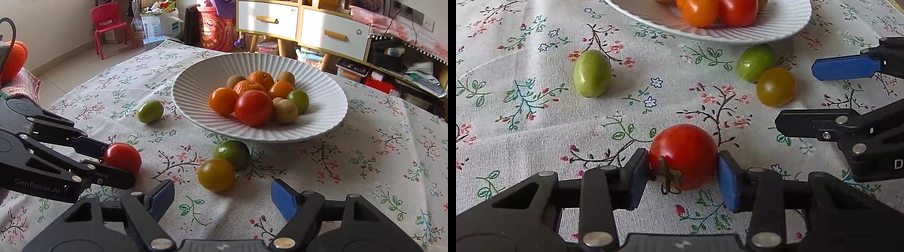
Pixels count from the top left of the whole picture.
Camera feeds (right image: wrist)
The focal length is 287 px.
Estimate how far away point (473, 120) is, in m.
0.162
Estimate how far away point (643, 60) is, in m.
0.223
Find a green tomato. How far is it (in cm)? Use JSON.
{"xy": [591, 73], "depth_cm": 18.1}
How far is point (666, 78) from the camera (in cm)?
21.2
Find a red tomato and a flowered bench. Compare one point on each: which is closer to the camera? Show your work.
Red tomato: at (683, 156), depth ≈ 13.3 cm
Flowered bench: at (499, 66), depth ≈ 19.7 cm
Compare the depths: 13.3 < 19.7
Closer to the camera: red tomato
